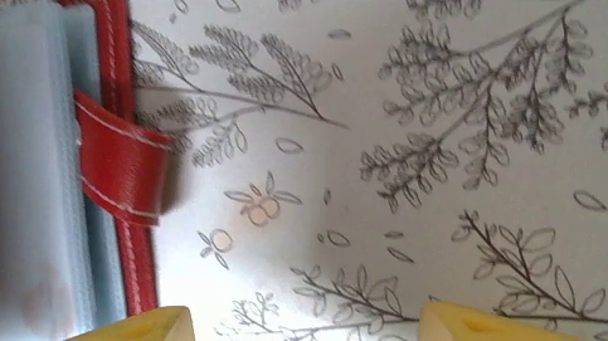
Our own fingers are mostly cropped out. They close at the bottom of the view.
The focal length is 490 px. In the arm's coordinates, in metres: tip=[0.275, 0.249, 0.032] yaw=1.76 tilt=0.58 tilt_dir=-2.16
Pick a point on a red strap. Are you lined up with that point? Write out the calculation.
Red strap: at (125, 155)
Spot straight below the gripper: (341, 293)
Offset right in the picture ≈ -0.045 m
Offset up in the picture ≈ 0.032 m
Picture right, in the arm's axes = (cos(yaw), sin(yaw)) = (cos(1.76), sin(1.76)) = (-0.188, 0.982)
Picture up, in the arm's axes = (-sin(yaw), cos(yaw)) = (-0.982, -0.188)
Move = offset right * picture right + offset up * picture up = -0.045 * (-0.188, 0.982) + 0.032 * (-0.982, -0.188) = (-0.023, -0.050) m
Goal = tip + move = (0.275, 0.249) + (-0.023, -0.050) = (0.252, 0.199) m
Distance to move = sqrt((-0.023)^2 + (-0.050)^2) = 0.055 m
Lined up (within 0.02 m)? 0.055 >= 0.02, so no
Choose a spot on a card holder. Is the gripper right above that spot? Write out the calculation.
Card holder: at (29, 218)
Spot straight below the gripper: (341, 293)
Offset right in the picture ≈ -0.070 m
Offset up in the picture ≈ 0.016 m
Picture right, in the arm's axes = (cos(yaw), sin(yaw)) = (cos(1.76), sin(1.76)) = (-0.188, 0.982)
Picture up, in the arm's axes = (-sin(yaw), cos(yaw)) = (-0.982, -0.188)
Move = offset right * picture right + offset up * picture up = -0.070 * (-0.188, 0.982) + 0.016 * (-0.982, -0.188) = (-0.003, -0.072) m
Goal = tip + move = (0.275, 0.249) + (-0.003, -0.072) = (0.272, 0.177) m
Distance to move = sqrt((-0.003)^2 + (-0.072)^2) = 0.072 m
Lined up (within 0.02 m)? 0.072 >= 0.02, so no
